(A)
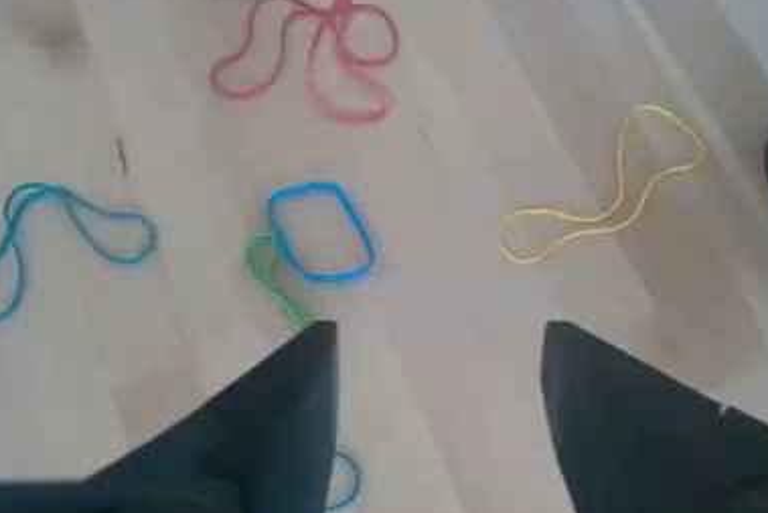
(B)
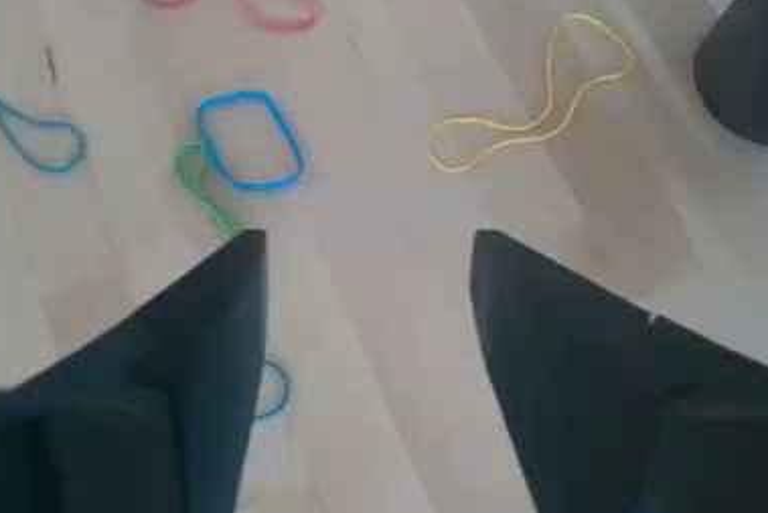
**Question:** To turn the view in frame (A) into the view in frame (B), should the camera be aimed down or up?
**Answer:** Down

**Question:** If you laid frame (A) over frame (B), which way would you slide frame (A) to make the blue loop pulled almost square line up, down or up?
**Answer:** Up

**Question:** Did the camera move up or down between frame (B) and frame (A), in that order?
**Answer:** Up

